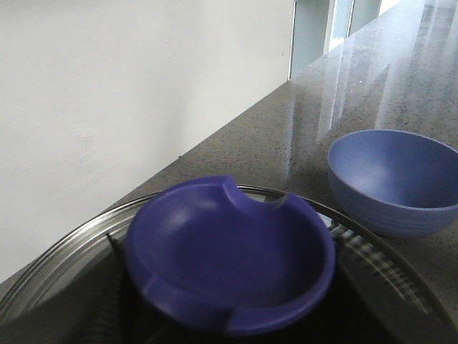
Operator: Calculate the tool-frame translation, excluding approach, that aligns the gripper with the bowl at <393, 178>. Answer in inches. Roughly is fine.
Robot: Right 8 in / down 4 in
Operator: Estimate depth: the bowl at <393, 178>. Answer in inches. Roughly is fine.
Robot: ~18 in
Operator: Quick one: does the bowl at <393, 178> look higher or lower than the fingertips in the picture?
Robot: Higher
